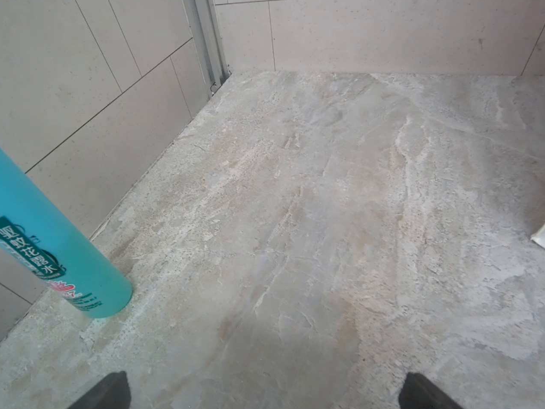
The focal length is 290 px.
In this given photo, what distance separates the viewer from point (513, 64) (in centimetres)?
34.9

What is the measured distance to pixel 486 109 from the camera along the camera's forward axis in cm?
29.3

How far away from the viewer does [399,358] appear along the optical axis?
0.155 meters

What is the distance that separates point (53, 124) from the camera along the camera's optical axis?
0.808 feet

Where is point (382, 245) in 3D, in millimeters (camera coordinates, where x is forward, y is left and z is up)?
(204, -77, -28)

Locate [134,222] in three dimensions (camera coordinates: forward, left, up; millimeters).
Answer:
(260, 126, -16)

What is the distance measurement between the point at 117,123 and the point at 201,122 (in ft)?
0.315

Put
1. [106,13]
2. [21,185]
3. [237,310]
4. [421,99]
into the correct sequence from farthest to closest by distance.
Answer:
[421,99] > [106,13] > [237,310] > [21,185]

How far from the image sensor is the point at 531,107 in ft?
0.936

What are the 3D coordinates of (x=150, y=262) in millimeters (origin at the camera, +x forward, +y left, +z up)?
(223, 96, -44)

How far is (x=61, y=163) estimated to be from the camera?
255 millimetres

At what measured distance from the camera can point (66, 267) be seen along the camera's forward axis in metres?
0.153

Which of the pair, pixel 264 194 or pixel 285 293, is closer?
pixel 285 293

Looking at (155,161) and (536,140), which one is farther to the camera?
(155,161)

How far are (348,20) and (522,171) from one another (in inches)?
10.27

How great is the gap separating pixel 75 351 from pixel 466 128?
361 mm

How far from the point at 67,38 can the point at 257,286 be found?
0.833 feet

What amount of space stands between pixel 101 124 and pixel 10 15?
9.3cm

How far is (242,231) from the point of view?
0.230m

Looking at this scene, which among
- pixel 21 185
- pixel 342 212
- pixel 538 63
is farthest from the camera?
pixel 538 63

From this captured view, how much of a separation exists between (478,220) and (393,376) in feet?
0.407

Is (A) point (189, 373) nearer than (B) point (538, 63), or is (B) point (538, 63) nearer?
(A) point (189, 373)

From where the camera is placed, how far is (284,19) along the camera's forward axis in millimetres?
401
